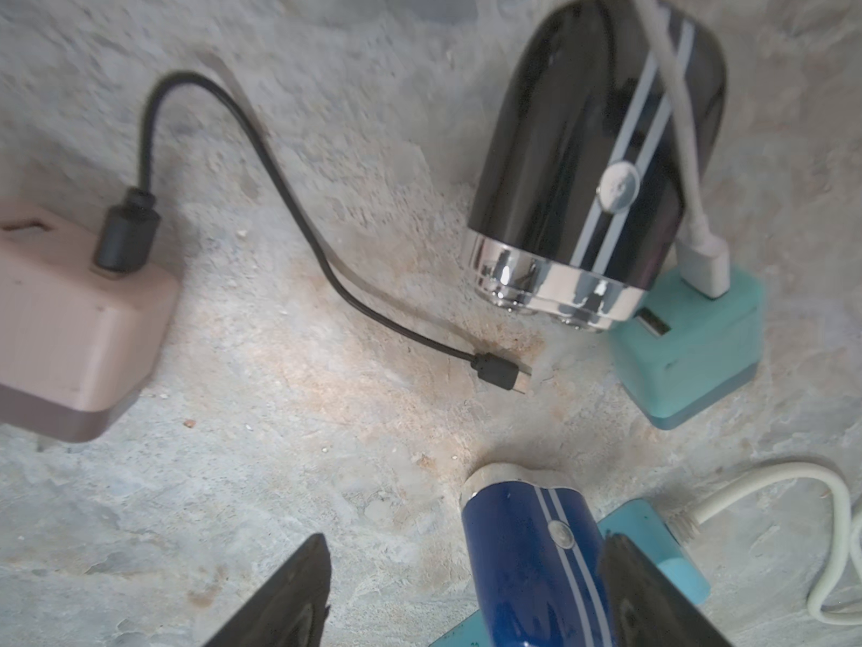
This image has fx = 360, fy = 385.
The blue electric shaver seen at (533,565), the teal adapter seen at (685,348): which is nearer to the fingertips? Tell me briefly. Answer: closer: the blue electric shaver
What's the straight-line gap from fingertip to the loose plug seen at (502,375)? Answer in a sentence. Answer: The loose plug seen at (502,375) is 5.8 centimetres away.
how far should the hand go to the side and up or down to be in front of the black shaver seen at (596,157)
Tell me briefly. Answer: Roughly 2.9 centimetres to the right and 8.6 centimetres up.
